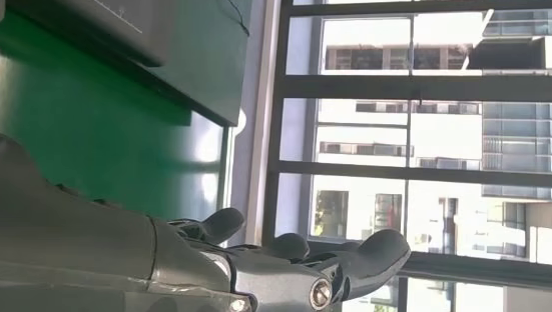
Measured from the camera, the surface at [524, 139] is 8.4 feet away.
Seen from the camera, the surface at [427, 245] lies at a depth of 9.0 feet.
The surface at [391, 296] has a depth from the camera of 9.1 feet.
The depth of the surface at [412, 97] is 9.4 feet.
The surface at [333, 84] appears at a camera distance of 10.1 feet.
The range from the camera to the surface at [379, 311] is 9.2 feet.
